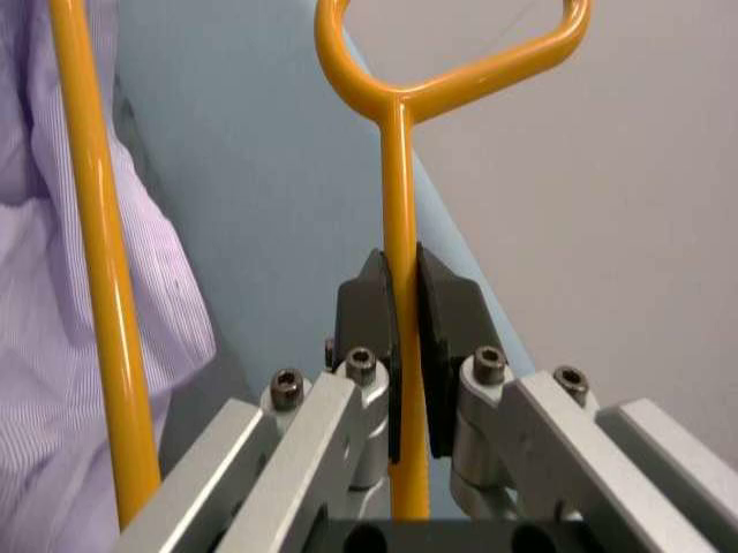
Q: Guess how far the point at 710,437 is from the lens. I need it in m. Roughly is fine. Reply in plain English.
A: Roughly 0.47 metres from the viewpoint.
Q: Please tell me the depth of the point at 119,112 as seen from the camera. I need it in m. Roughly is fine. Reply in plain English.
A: 0.64 metres from the camera.
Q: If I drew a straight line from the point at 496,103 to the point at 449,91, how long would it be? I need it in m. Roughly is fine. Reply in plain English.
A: Just about 0.51 metres.
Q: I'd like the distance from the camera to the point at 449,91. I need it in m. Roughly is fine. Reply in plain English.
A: About 0.14 metres from the camera.
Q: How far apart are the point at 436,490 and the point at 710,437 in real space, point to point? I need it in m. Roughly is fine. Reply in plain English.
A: They're about 0.36 metres apart.
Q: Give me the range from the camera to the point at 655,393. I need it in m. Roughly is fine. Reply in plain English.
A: I'd estimate 0.49 metres.
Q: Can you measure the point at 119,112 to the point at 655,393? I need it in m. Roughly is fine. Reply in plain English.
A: ~0.89 metres
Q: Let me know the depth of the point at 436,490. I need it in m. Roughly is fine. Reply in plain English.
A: It's 0.44 metres away.
